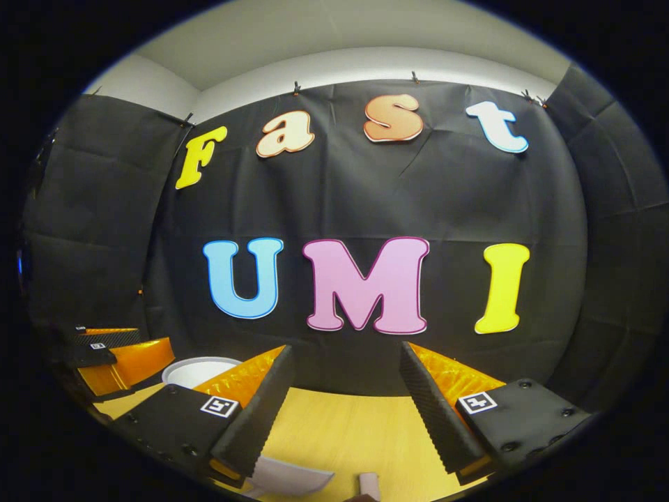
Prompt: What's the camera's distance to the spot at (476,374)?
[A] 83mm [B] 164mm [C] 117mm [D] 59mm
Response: A

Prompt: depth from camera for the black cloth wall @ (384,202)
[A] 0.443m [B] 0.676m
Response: A

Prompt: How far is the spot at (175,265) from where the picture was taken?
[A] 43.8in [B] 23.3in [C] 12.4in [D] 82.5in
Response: B

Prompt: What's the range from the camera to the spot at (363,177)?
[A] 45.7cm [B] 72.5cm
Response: A

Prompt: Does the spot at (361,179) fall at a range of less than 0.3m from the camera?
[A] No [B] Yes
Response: A

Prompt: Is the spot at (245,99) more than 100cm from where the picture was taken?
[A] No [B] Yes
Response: A

